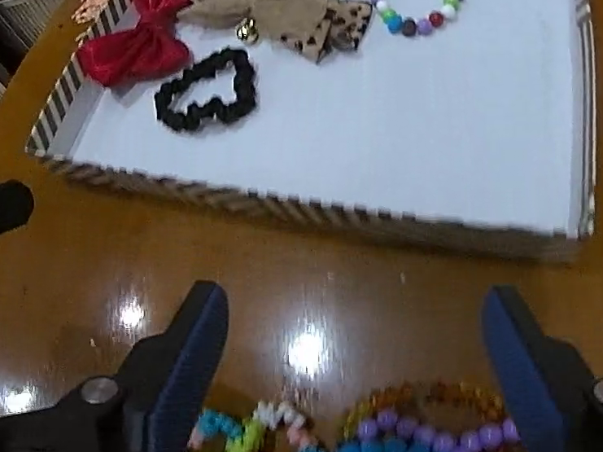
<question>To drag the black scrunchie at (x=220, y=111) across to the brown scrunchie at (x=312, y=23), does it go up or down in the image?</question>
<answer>up</answer>
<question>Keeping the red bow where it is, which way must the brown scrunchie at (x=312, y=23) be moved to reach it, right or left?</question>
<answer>left</answer>
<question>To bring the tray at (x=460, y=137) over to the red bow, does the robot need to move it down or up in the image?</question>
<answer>up</answer>
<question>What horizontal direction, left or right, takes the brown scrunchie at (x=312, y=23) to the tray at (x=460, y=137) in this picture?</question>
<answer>right</answer>
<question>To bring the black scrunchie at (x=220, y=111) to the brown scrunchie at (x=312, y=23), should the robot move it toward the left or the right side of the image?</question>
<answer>right</answer>
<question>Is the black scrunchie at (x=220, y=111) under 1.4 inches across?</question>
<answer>no</answer>
